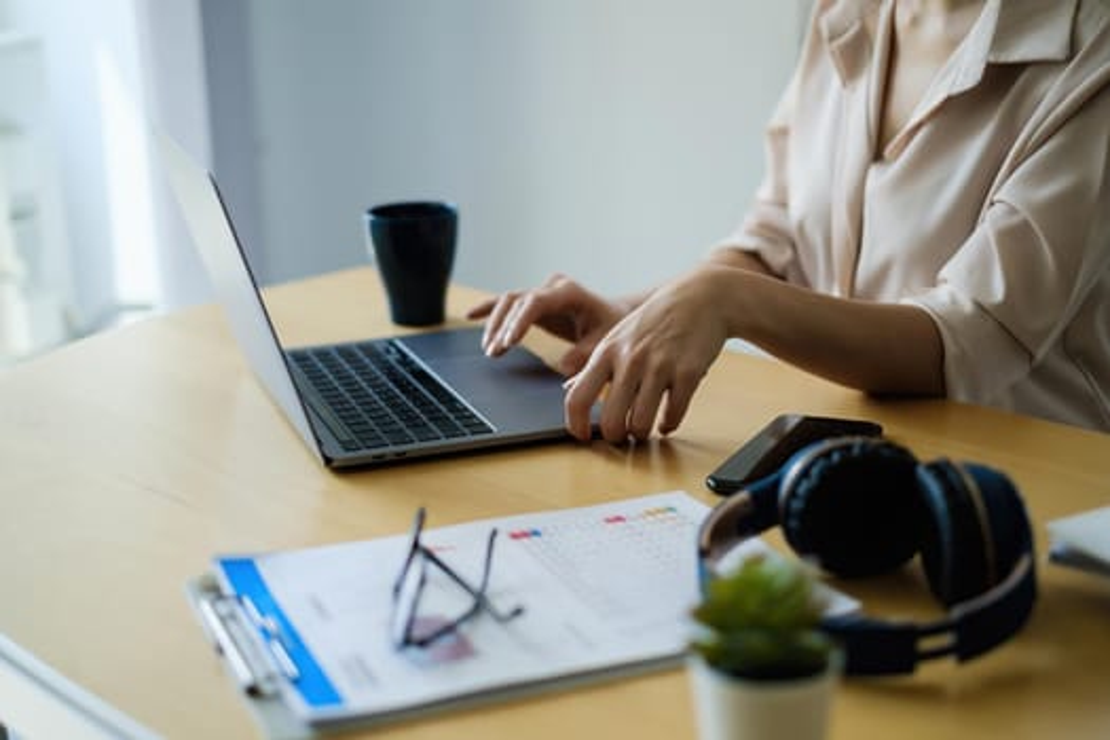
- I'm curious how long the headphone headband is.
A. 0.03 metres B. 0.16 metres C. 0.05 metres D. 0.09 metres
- B. 0.16 metres
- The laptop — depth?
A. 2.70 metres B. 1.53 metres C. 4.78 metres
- B. 1.53 metres
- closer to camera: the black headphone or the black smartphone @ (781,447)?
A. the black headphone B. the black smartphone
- A. the black headphone
